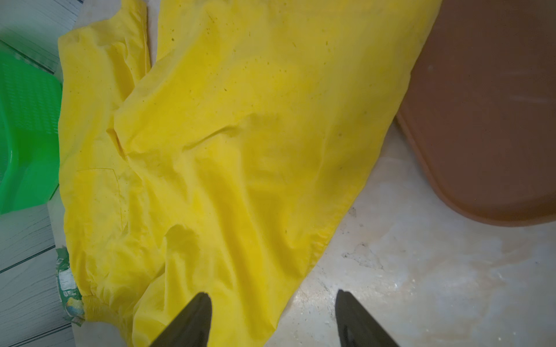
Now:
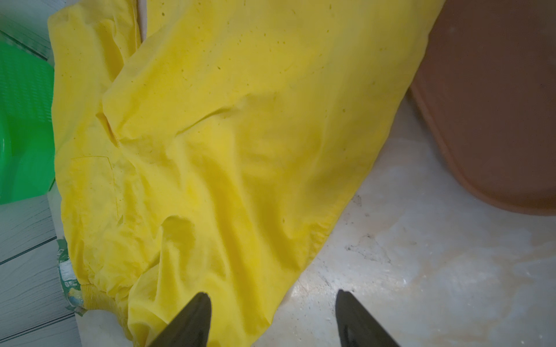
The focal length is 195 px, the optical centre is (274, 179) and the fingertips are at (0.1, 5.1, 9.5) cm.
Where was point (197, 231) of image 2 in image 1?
[202, 241]
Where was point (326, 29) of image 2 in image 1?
[323, 62]
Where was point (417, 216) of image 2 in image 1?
[405, 226]
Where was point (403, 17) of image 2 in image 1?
[388, 58]
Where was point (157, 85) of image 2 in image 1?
[167, 104]
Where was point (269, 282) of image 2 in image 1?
[273, 289]
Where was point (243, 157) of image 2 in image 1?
[248, 173]
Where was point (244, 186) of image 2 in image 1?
[249, 199]
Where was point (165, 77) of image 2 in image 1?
[175, 97]
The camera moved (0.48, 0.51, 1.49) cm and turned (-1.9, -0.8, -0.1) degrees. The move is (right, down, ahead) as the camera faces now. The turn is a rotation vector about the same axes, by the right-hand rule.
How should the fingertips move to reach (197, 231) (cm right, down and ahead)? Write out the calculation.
Same point in image 1: (202, 241)
Lens distortion: small
Corrected for the turn = (202, 241) rotated by (1.9, 0.8, 0.1) degrees = (206, 234)
Shift in x = 206 - 197 = 9 px, too small to triangulate
Depth by eye: about 22.4 cm
Right of the camera: about -8.9 cm
Down from the camera: about 5.5 cm
Offset = (right, down, depth) - fingertips = (-8.9, 5.5, 22.4) - (0.1, 5.1, 9.5) = (-9.0, 0.4, 12.9) cm
If I closed now, would that point be between the fingertips? no
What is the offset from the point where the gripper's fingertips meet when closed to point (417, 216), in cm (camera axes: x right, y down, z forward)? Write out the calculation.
Same point in image 1: (405, 226)
Lens distortion: small
Corrected for the turn = (405, 226) rotated by (1.9, 0.8, 0.1) degrees = (408, 220)
Shift in x = 408 - 417 = -9 px, too small to triangulate
Depth by eye: about 12.3 cm
Right of the camera: about 9.0 cm
Down from the camera: about 2.1 cm
Offset = (right, down, depth) - fingertips = (9.0, 2.1, 12.3) - (0.1, 5.1, 9.5) = (8.9, -3.0, 2.8) cm
If I closed now, would that point be between the fingertips? no
